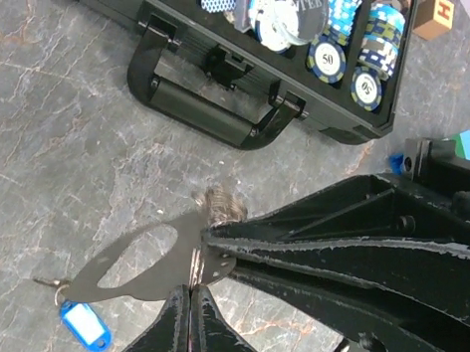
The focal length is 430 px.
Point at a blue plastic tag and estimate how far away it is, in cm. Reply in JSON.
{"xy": [79, 317], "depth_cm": 32.7}
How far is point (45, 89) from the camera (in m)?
0.323
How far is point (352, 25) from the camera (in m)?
0.377
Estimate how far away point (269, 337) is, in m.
0.400
